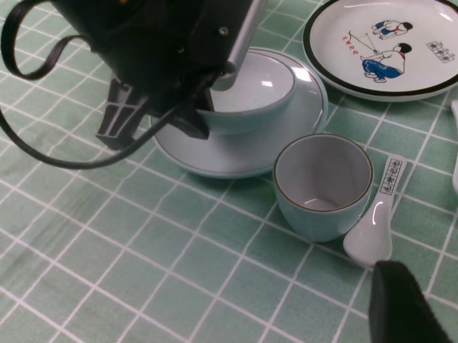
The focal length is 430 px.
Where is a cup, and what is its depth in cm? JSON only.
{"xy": [323, 168], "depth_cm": 36.5}
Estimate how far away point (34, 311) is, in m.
0.350
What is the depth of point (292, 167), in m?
0.345
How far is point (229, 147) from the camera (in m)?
0.418
